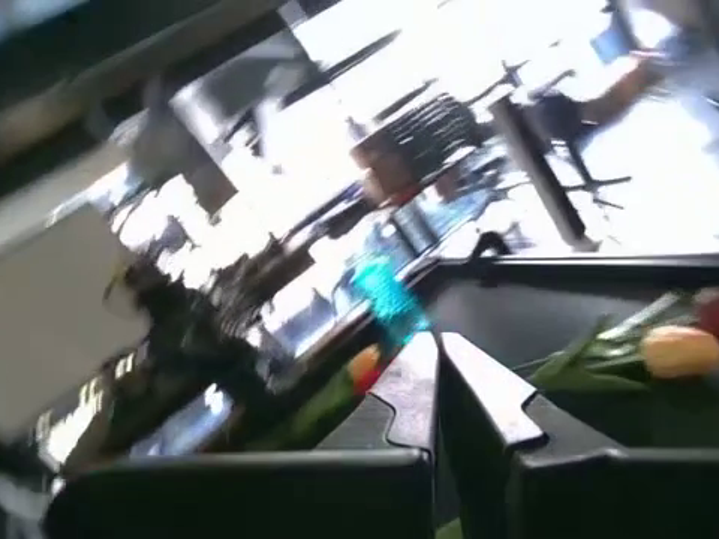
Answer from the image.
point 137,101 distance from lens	3.36 m
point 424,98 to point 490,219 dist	1.48 m
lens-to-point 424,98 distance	2.45 m
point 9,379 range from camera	2.82 m
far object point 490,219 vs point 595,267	Point 490,219
